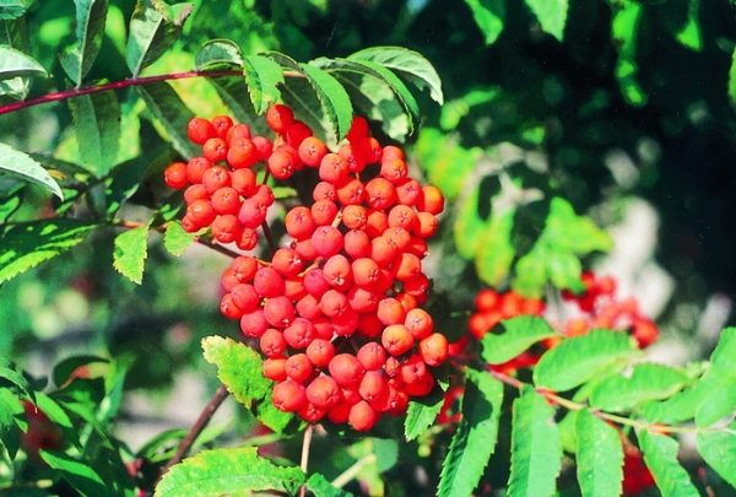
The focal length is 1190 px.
If I'm looking through this camera, how far away is the bunch of berries located at (324, 264)? About 357 mm
Find the depth of the green leaf located at (583, 358). About 396 mm
Checking: how far is point (130, 178) from my camera right now? About 391 mm
